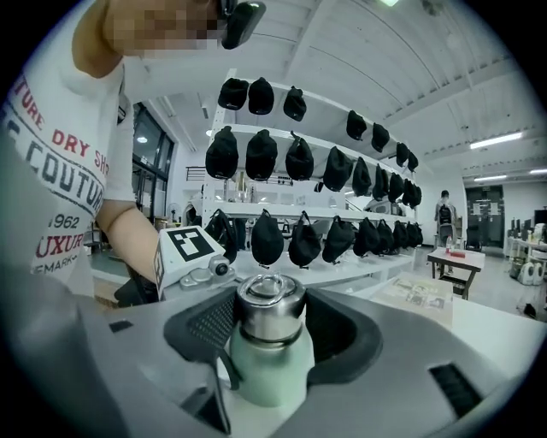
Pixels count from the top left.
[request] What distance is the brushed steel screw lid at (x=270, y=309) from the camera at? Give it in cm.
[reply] 8.6
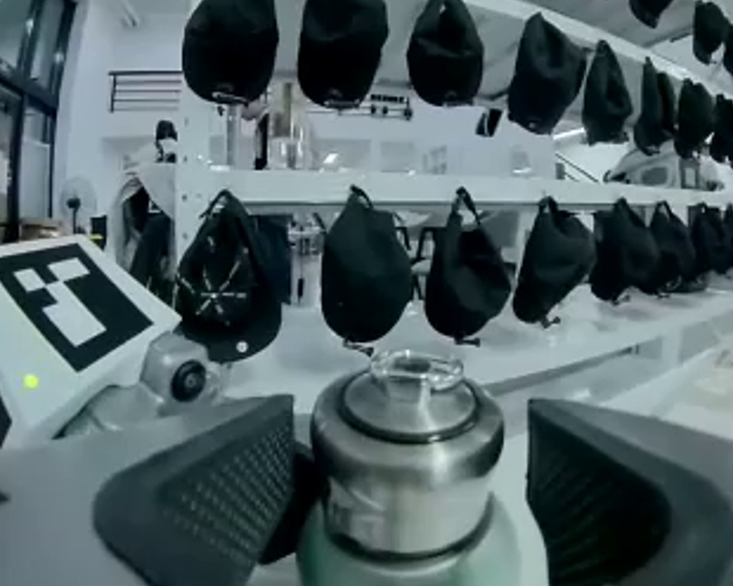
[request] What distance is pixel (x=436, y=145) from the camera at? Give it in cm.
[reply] 462.3
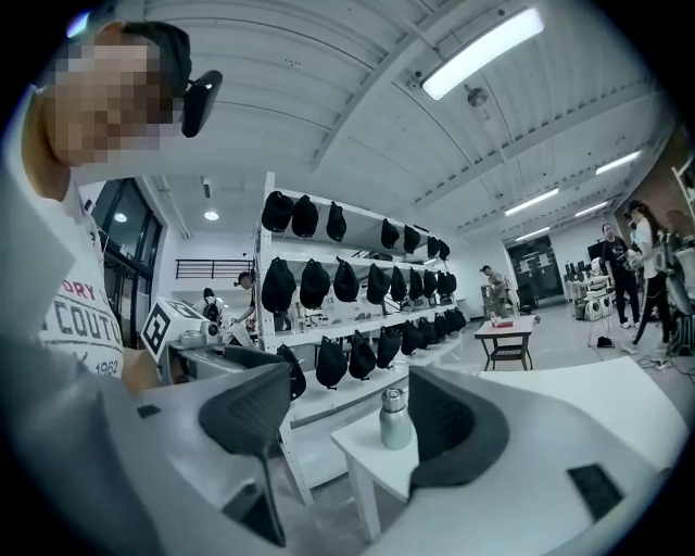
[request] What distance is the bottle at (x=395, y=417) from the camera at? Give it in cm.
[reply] 29.0
